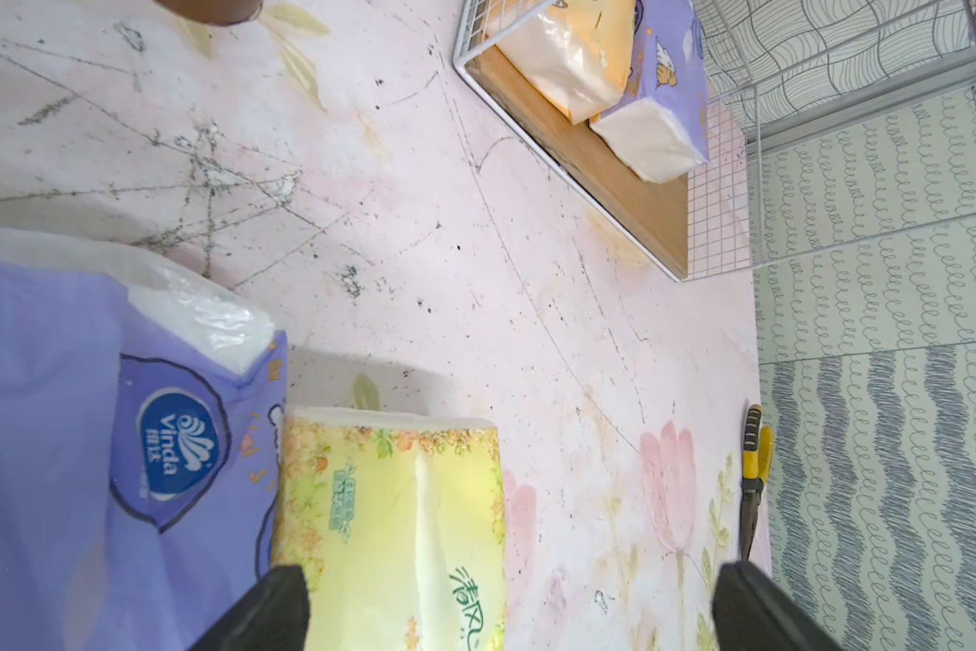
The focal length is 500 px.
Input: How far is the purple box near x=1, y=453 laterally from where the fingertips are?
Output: Approximately 11 cm left.
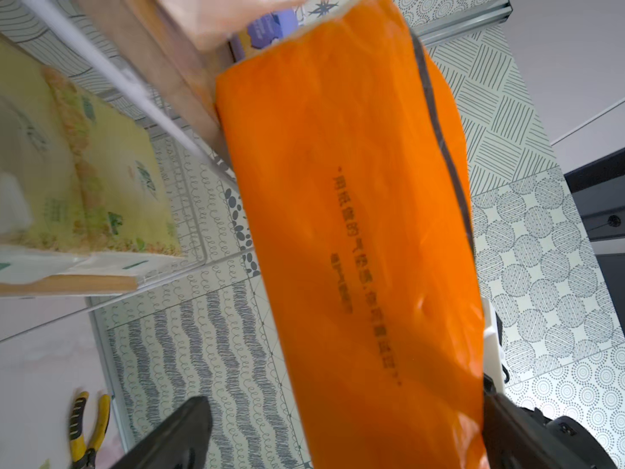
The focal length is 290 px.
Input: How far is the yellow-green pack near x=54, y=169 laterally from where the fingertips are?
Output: Approximately 16 cm left.
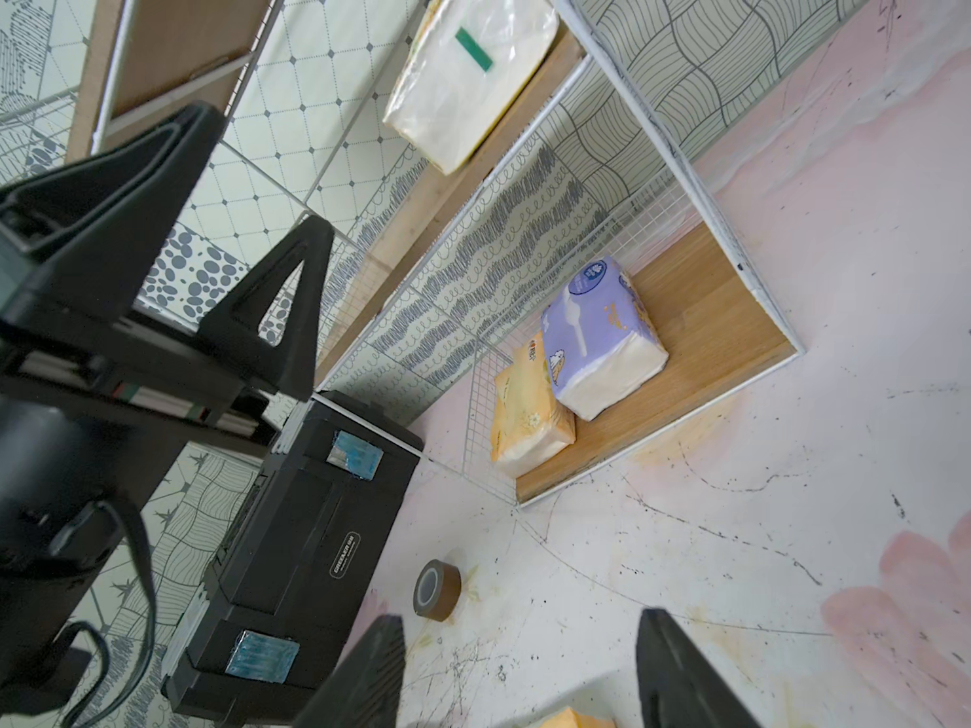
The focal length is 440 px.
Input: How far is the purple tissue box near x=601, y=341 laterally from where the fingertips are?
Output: Approximately 7 cm right.
